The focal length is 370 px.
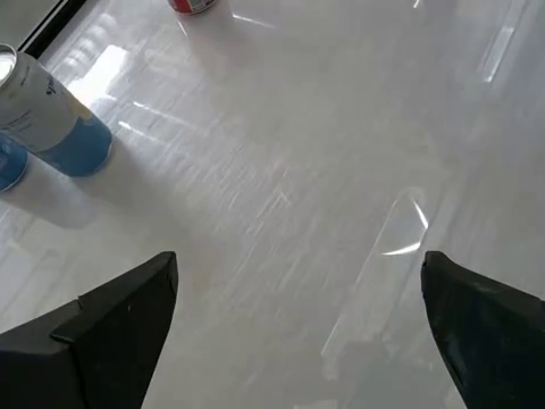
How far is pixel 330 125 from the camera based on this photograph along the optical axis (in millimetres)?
336

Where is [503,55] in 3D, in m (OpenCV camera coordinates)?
(0.206, -0.133, 0.328)

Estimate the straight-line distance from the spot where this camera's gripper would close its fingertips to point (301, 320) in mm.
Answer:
181

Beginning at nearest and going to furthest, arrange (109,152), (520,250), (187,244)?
1. (520,250)
2. (187,244)
3. (109,152)

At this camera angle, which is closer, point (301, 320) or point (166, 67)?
point (301, 320)

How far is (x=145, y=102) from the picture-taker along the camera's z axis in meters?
0.397

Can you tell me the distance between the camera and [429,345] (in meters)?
0.252

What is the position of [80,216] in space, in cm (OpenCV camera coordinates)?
(-19.0, 1.2, 35.8)

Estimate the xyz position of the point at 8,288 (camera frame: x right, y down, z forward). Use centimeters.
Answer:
(-25.3, 8.0, 34.5)

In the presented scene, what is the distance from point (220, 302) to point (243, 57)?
0.837 feet

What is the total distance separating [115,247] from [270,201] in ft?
0.493

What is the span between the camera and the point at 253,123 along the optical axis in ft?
1.166

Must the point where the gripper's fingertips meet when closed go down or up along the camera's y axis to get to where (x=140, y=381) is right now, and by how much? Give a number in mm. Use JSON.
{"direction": "down", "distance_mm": 21}

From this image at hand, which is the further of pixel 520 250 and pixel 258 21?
pixel 258 21

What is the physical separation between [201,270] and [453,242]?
0.655 ft

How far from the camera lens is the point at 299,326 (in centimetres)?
27.5

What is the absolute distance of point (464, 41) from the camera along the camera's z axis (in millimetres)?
342

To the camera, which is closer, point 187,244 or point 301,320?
point 301,320

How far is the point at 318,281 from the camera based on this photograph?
11.23 inches

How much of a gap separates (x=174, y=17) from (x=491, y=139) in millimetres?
370

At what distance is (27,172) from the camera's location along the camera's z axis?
395 millimetres

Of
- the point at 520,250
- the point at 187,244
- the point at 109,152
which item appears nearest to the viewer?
the point at 520,250

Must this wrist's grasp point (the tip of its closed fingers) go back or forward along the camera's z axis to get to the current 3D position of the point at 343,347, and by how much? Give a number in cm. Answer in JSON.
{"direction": "forward", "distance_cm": 15.4}

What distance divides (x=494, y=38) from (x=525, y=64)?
0.038m

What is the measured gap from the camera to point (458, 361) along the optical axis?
89mm

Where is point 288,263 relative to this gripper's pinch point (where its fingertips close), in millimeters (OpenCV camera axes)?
(4, 27, 186)

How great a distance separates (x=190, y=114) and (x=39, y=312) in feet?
0.771
